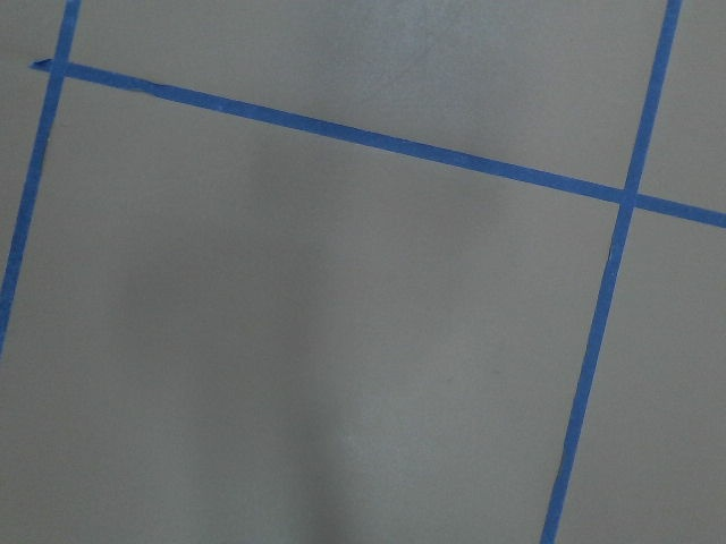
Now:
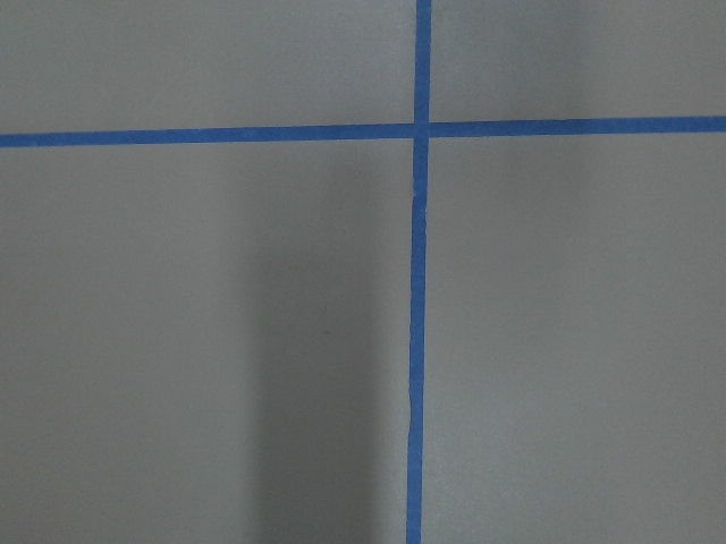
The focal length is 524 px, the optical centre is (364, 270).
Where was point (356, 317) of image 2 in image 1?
[529, 363]
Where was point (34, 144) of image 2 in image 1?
[219, 109]
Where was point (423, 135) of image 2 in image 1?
[629, 203]
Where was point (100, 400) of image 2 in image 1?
[239, 399]
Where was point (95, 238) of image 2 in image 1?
[271, 227]
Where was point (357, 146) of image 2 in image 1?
[566, 198]
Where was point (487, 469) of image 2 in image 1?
[619, 525]
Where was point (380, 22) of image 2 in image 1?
[613, 85]
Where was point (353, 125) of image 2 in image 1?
[566, 176]
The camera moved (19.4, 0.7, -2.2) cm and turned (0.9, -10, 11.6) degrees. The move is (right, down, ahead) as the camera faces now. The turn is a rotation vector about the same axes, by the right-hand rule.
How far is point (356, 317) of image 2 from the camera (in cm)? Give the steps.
Same point in image 1: (529, 363)
Lens distortion: small
Without the rotation = (529, 363) rotated by (-0.9, 10, -11.6) degrees = (655, 331)
Shift in x = 655 - 356 = 299 px
Pixels from centre = 655 - 364 = 291 px
Depth = (focal length * move right - pixels from centre * move ahead) / shift = (524 * 19.4 - 291 * (-2.2)) / 299 = (10165.6 - (-640.2)) / 299 = 10805.8 / 299 = 36.1 cm
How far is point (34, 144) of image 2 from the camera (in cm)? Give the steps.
Same point in image 1: (219, 109)
Lens distortion: small
Without the rotation = (219, 109) rotated by (-0.9, 10, -11.6) degrees = (287, 146)
Shift in x = 287 - 34 = 253 px
Pixels from centre = 287 - 364 = -77 px
Depth = (focal length * move right - pixels from centre * move ahead) / shift = (524 * 19.4 - (-77) * (-2.2)) / 253 = (10165.6 - 169.4) / 253 = 9996.2 / 253 = 39.5 cm
